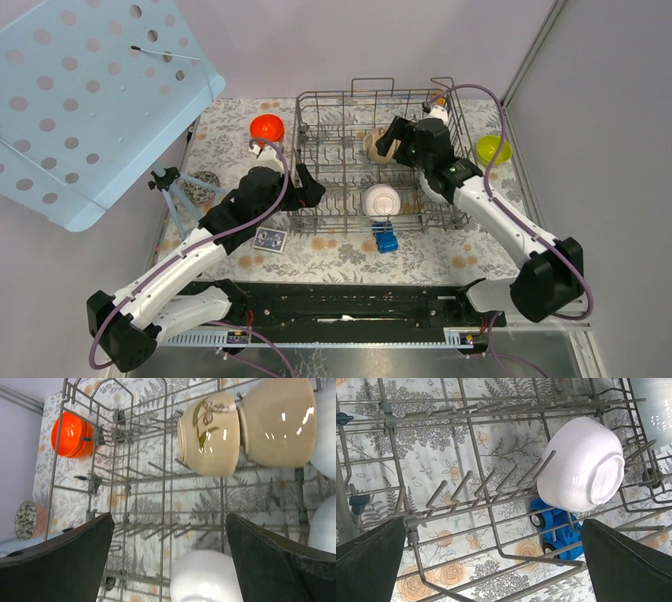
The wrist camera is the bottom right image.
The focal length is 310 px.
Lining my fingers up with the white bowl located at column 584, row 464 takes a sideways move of 8.7 centimetres right.
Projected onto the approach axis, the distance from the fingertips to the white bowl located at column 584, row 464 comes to 12.9 centimetres.
